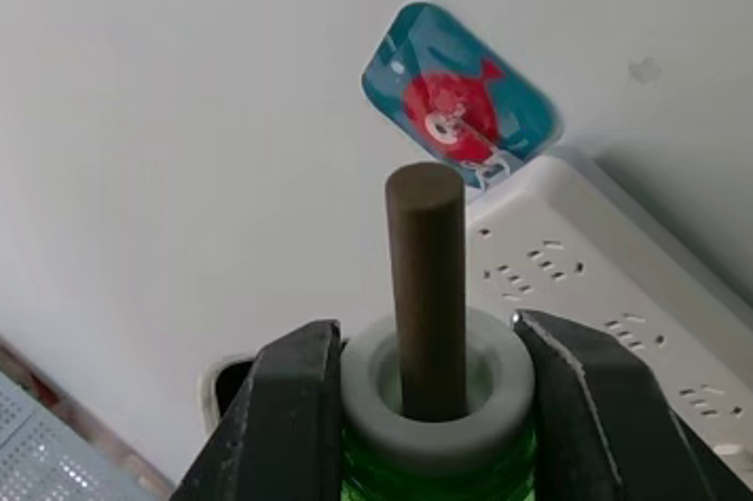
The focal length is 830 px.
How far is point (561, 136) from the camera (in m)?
0.31
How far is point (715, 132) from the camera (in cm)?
26.5
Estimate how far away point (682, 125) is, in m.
0.27
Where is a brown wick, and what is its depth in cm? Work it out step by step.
Position in the image: (421, 284)
Edge pixels: (425, 163), (425, 419)
Span in pixels = 419 - 163 = 256 px
Physical span ~ 2.6 cm
Depth = focal length * physical span / span in pixels = 830 * 2.6 / 256 = 8.4 cm
